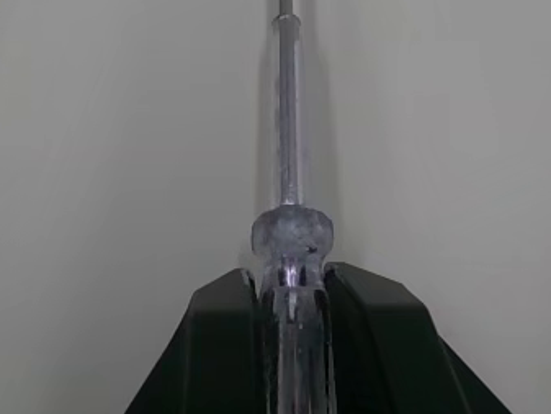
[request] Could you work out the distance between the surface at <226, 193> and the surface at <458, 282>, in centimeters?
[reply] 4.3 cm.
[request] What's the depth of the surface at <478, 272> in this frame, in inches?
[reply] 4.4 in.
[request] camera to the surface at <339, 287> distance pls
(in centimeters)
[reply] 8.8 cm.
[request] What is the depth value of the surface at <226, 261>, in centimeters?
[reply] 11.2 cm.
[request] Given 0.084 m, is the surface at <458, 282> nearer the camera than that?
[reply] No.
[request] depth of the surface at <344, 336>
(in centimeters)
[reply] 8.0 cm.
